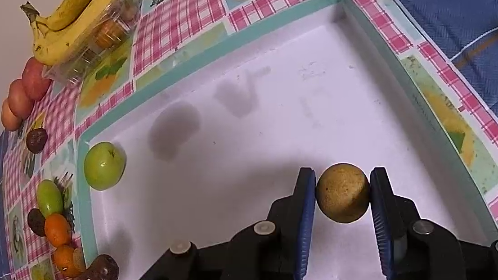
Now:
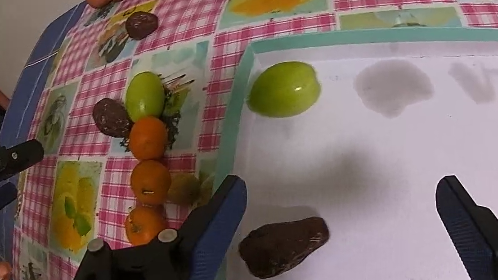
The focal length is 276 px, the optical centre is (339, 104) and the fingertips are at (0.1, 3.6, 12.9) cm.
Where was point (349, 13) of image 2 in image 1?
[142, 75]
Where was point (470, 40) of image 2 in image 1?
[230, 51]
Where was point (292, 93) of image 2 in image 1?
[100, 171]
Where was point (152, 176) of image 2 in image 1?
[63, 256]
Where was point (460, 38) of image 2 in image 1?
[219, 55]
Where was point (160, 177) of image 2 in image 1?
[68, 256]
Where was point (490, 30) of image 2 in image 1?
[249, 30]
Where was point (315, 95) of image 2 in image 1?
[121, 164]
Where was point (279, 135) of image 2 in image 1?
[114, 201]
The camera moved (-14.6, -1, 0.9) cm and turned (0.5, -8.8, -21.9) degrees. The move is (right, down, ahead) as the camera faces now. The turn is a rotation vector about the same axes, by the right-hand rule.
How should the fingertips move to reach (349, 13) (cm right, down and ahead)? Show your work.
Same point in image 1: (142, 75)
Lens distortion: too large to triangulate
Estimated depth ≈ 24.2 cm
Right of the camera ≈ 0.9 cm
Down from the camera ≈ -8.3 cm
Offset = (right, down, depth) - fingertips = (0.9, -8.3, 24.2) - (0.1, 3.6, 12.9) = (0.8, -11.9, 11.3) cm
Would closing now pinch that exact spot? no
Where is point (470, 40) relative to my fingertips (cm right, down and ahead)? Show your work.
Same point in image 1: (230, 51)
Lens distortion: too large to triangulate
Estimated depth ≈ 20.2 cm
Right of the camera ≈ 10.6 cm
Down from the camera ≈ -5.2 cm
Offset = (right, down, depth) - fingertips = (10.6, -5.2, 20.2) - (0.1, 3.6, 12.9) = (10.5, -8.8, 7.3) cm
Would closing now pinch that exact spot? no
